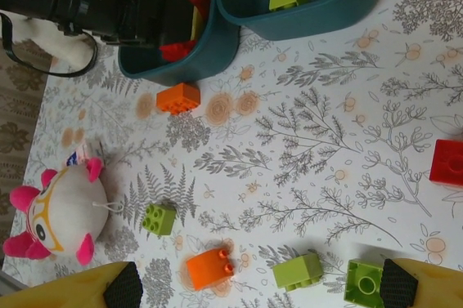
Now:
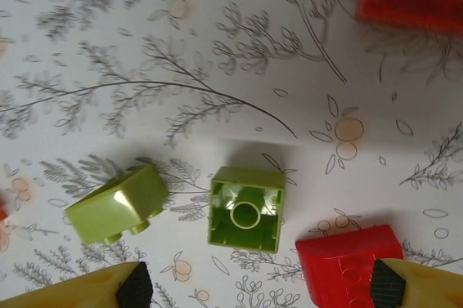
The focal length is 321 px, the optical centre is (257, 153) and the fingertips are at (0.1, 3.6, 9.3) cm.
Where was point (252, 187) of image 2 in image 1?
[371, 266]
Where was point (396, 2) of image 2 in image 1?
[447, 176]
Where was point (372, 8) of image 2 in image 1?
[434, 179]
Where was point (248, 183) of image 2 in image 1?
[369, 264]
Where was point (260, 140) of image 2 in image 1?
[380, 246]
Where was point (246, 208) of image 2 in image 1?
[367, 281]
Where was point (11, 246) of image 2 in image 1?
[230, 294]
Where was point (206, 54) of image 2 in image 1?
[352, 197]
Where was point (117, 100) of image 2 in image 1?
[303, 217]
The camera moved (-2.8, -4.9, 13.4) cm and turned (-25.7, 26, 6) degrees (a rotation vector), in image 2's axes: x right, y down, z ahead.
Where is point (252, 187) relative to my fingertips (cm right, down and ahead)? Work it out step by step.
Match in image 1: (371, 266)
Lens distortion: small
Without the rotation = (371, 266) rotated by (25.7, -26, -6) degrees = (220, 110)
Disparity in y = 110 - 187 = -77 px
Pixels from centre = 110 - 153 = -43 px
Depth = (focal length × move down - pixels from centre × move ahead) / disparity = (321 × (-4.9) - (-43) × 13.4) / (-77) = (-1572.9 - (-576.2)) / (-77) = -996.7 / (-77) = 12.9 cm
Right of the camera = (x - centre x) × depth / focal length = (252 - 257) × 12.9 / 321 = -0.2 cm
Down from the camera = (y - centre y) × depth / focal length = (187 - 153) × 12.9 / 321 = 1.4 cm
From the fingertips = (right, down, depth) - fingertips = (-0.2, 1.4, 12.9) - (0.1, 3.6, 9.3) = (-0.3, -2.2, 3.6) cm
Would the fingertips close on that exact spot? no
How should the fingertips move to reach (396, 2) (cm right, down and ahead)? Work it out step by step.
Match in image 1: (447, 176)
Lens distortion: small
Without the rotation = (447, 176) rotated by (25.7, -26, -6) degrees = (282, 19)
Disparity in x = 282 - 396 = -114 px
Pixels from centre = 282 - 257 = 25 px
Depth = (focal length × move right - pixels from centre × move ahead) / disparity = (321 × (-2.8) - 25 × 13.4) / (-114) = (-898.8 - 335) / (-114) = -1233.8 / (-114) = 10.8 cm
Right of the camera = (x - centre x) × depth / focal length = (396 - 257) × 10.8 / 321 = 4.7 cm
Down from the camera = (y - centre y) × depth / focal length = (2 - 153) × 10.8 / 321 = -5.1 cm
From the fingertips = (right, down, depth) - fingertips = (4.7, -5.1, 10.8) - (0.1, 3.6, 9.3) = (4.6, -8.7, 1.5) cm
Would the fingertips close on that exact spot? no
